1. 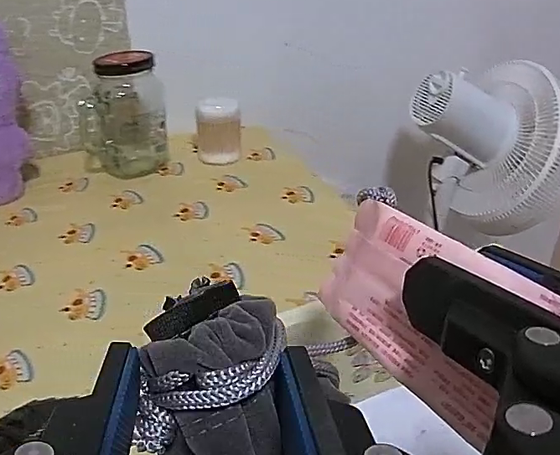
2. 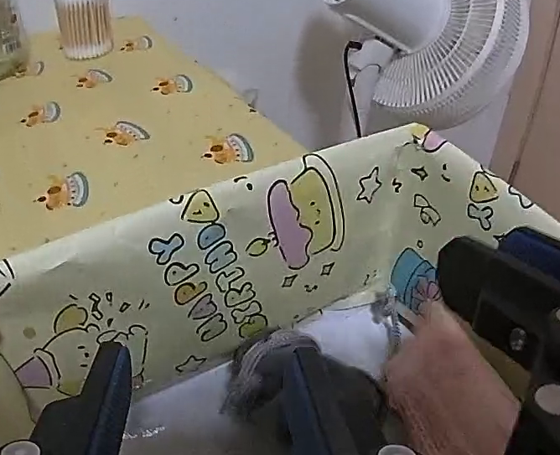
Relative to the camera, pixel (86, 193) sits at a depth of 12.4 inches.
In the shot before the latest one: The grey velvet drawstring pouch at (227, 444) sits 4.1 inches from the camera.
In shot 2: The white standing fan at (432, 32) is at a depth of 24.5 inches.
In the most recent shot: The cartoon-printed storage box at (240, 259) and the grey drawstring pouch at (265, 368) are 1.9 inches apart.
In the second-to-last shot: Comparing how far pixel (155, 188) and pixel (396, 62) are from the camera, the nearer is pixel (155, 188).
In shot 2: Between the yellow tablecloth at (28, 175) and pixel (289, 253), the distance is 8.9 inches.
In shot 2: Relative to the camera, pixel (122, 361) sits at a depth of 4.2 inches.
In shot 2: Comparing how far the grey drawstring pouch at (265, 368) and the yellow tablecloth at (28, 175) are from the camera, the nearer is the grey drawstring pouch.
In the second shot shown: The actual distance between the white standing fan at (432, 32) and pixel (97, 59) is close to 16.5 inches.
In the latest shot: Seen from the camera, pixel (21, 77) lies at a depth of 17.6 inches.
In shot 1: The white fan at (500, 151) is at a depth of 28.9 inches.
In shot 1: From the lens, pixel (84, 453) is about 3.0 inches away.
